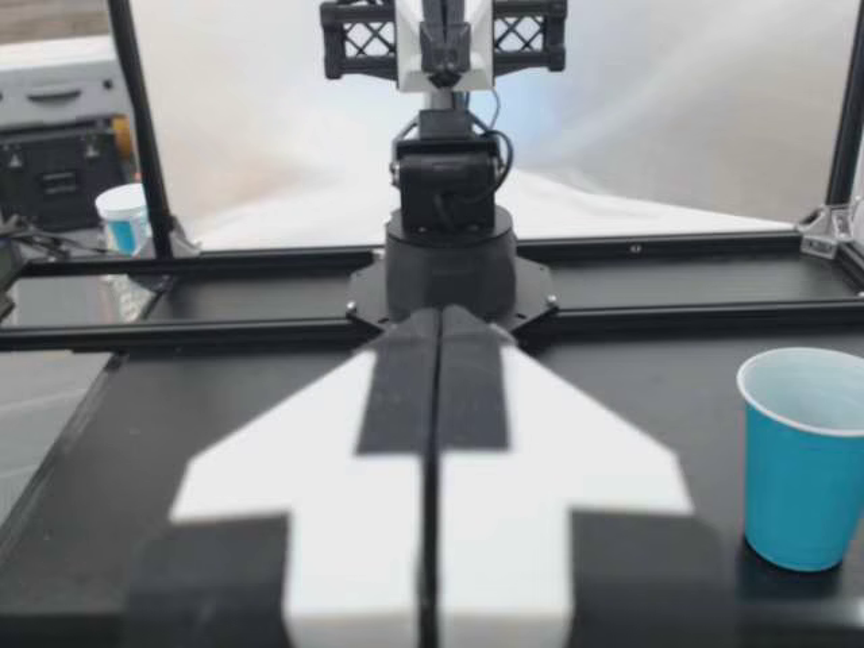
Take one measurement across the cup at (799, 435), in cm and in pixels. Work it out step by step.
True size ≈ 14.0 cm
Endpoints: (799, 347), (799, 571)
Apparent size = 571 - 347 = 224 px
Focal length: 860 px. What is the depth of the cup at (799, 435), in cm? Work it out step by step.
Depth = focal length × true size / apparent size = 860 × 14.0 / 224 = 53.8 cm
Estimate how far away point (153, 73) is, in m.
0.89
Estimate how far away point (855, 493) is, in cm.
50.5
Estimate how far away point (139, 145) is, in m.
0.90
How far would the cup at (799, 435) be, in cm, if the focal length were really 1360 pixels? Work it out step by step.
Depth = focal length × true size / apparent size = 1360 × 14.0 / 224 = 85.0 cm
